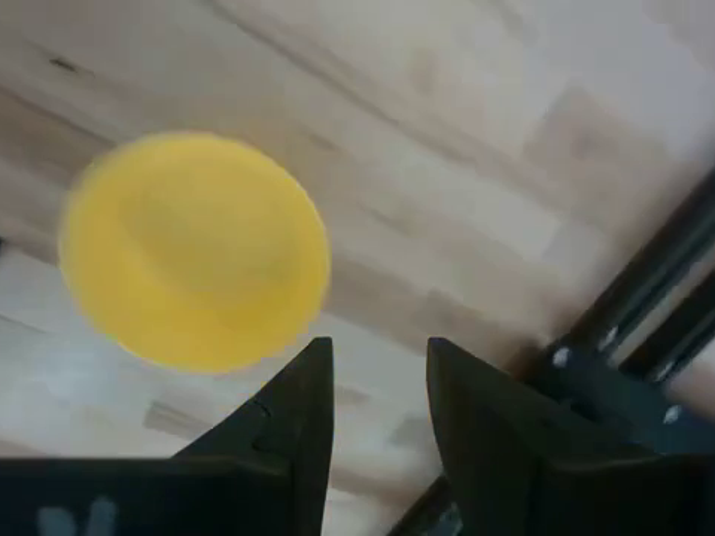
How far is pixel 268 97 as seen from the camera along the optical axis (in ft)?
0.772

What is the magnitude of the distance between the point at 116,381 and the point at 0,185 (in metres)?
0.131

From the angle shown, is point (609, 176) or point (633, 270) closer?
point (609, 176)

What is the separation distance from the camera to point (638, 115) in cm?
26.4

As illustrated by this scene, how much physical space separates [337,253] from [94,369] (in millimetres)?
166

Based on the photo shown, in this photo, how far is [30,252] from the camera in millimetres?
252

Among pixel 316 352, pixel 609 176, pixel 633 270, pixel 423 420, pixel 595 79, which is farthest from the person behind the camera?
pixel 423 420

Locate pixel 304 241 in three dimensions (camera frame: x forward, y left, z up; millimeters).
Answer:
(260, 29, 14)

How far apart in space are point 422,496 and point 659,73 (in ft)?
1.043

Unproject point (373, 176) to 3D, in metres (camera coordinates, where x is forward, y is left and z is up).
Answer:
(0.259, -0.008, 0.049)

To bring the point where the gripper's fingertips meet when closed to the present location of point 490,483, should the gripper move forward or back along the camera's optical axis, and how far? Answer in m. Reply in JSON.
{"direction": "back", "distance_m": 0.036}

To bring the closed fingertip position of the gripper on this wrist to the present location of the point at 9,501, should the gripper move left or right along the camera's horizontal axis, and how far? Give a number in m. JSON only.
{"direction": "left", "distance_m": 0.031}

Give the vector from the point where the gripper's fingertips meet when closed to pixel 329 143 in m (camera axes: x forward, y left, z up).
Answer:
(0.139, 0.020, 0.083)

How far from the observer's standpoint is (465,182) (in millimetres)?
267

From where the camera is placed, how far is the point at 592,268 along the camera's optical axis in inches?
11.89

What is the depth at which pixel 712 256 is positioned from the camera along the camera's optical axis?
29.9 centimetres

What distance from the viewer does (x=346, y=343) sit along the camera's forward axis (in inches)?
11.91

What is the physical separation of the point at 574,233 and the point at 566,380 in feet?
0.310

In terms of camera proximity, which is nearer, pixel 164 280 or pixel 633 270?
pixel 164 280

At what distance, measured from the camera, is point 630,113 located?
26.3 centimetres

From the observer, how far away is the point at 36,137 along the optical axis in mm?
228

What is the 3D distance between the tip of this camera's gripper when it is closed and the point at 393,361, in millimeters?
209

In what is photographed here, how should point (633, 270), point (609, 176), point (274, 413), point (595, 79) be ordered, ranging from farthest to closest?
point (633, 270)
point (609, 176)
point (595, 79)
point (274, 413)

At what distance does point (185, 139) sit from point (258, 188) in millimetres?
43

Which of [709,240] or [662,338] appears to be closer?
[709,240]

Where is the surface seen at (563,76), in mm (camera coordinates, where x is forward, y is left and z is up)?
(250, -104, 97)

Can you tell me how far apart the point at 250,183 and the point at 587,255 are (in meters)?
0.203
